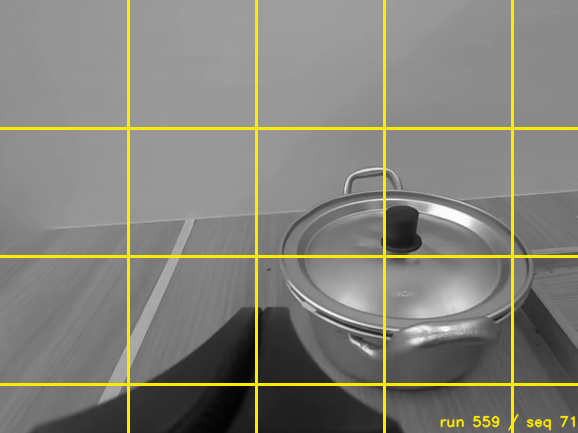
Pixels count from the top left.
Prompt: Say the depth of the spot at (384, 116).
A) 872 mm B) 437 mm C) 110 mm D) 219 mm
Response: B)

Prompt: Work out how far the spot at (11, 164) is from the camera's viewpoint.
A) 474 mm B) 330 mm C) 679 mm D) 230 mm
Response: A)

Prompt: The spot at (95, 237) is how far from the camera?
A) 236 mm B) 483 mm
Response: B)

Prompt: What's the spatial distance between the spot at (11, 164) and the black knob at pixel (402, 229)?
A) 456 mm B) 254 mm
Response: A)

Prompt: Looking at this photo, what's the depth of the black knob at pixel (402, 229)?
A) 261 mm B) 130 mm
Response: A)

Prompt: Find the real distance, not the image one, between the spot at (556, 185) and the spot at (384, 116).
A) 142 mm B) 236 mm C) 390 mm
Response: B)

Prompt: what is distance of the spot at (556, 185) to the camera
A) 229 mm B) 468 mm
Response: B)

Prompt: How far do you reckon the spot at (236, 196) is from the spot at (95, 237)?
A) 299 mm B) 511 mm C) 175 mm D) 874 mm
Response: C)

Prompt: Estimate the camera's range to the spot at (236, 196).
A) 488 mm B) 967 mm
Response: A)

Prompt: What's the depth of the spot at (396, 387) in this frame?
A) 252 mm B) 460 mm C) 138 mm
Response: A)

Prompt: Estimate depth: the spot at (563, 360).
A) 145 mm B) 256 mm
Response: B)

